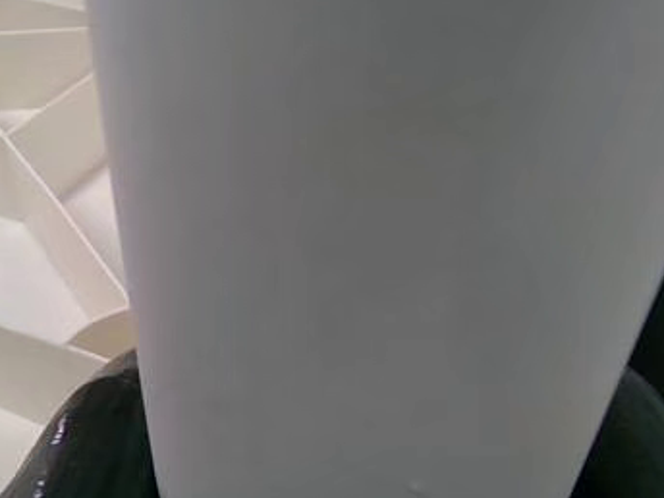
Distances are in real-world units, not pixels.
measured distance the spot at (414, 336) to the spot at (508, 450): 1 cm
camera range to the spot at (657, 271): 5 cm
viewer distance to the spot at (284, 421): 5 cm
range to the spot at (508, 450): 5 cm
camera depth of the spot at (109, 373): 7 cm
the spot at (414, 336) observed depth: 5 cm
